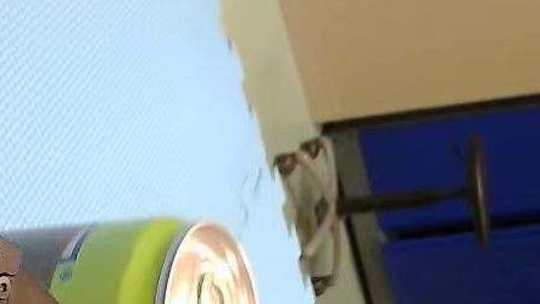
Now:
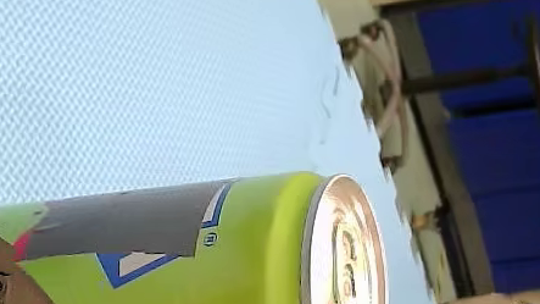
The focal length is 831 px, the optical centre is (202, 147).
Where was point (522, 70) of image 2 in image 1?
[461, 191]
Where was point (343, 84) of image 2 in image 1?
[265, 185]
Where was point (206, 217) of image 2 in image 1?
[65, 253]
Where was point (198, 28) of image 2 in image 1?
[113, 107]
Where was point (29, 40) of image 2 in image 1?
out of view
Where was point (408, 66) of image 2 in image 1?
[346, 186]
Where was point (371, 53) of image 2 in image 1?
[308, 170]
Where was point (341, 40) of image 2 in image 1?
[279, 156]
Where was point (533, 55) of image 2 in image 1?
[474, 177]
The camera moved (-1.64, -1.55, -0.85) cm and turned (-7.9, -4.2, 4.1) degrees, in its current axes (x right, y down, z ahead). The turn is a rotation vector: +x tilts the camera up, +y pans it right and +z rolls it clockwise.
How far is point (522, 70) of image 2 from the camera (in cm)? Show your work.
Match in image 1: (461, 191)
Lens distortion: too large to triangulate
Depth ≈ 221.9 cm
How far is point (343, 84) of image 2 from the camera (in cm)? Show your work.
Match in image 1: (265, 185)
Lens distortion: small
Without the rotation = (265, 185) rotated by (7.9, 4.2, -4.1) degrees = (326, 63)
Parallax in y = 63 - 84 = -21 px
Pixels from centre = 63 - 147 = -84 px
Depth = (focal length · move down - pixels from centre · move ahead) / parallax = (831 · (-1.55) - (-84) · (-0.85)) / (-21) = (-1288.05 - 71.4) / (-21) = -1359.45 / (-21) = 64.7 cm
